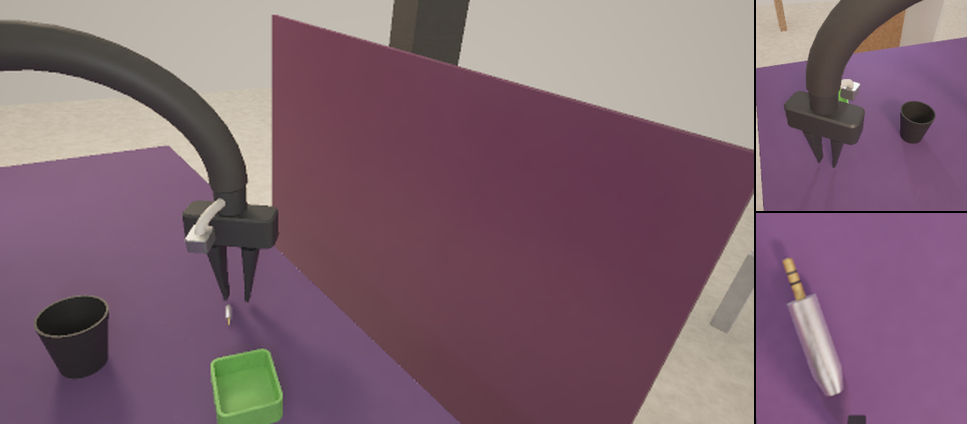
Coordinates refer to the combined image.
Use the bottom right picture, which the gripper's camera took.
Q: Can you tell how far the plug at pixel [814, 335] is from the camera? I need it in inches.
A: 5.8 inches.
Q: What distance separates the spot at pixel [799, 420] from the camera? I need it in inches.
A: 6.4 inches.
Q: What's the distance between the plug at pixel [814, 335] and the spot at pixel [792, 396]? I need it in inches.
A: 1.1 inches.
Q: What is the Euclidean distance between the spot at pixel [799, 420] and the spot at pixel [865, 396]? I need it in inches.
A: 1.0 inches.
